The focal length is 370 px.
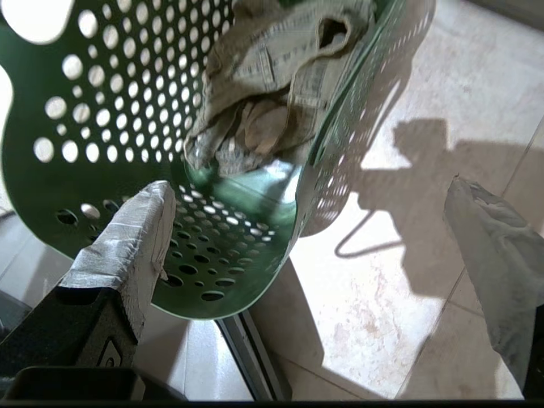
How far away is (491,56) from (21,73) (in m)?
0.580

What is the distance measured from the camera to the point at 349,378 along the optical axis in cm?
58.9

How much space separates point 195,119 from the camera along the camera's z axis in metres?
0.578

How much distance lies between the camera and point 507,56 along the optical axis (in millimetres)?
512

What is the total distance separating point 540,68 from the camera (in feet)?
1.651

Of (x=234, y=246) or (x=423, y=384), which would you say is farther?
(x=423, y=384)

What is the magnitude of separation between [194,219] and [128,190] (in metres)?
0.087

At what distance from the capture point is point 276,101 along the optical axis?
520 mm

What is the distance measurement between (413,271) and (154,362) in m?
0.397

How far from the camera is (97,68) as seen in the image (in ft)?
1.234

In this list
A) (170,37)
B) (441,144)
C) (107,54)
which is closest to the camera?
(107,54)

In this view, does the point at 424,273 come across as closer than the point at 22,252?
No

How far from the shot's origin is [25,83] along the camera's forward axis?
12.51 inches

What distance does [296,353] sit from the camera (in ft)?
1.989

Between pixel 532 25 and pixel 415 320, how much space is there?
45.8 centimetres

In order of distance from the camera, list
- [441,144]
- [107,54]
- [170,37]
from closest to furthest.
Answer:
1. [107,54]
2. [170,37]
3. [441,144]

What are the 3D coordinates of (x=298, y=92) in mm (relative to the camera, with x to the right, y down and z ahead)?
(34, -143, 467)

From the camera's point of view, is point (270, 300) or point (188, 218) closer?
point (188, 218)

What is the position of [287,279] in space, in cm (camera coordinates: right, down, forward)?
(2.5, 12.5, 60.5)

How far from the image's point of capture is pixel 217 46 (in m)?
0.523

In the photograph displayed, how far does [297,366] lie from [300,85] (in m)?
0.448

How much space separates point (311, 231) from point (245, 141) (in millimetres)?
181

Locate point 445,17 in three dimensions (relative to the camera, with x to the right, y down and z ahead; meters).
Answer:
(0.257, -0.275, 0.526)
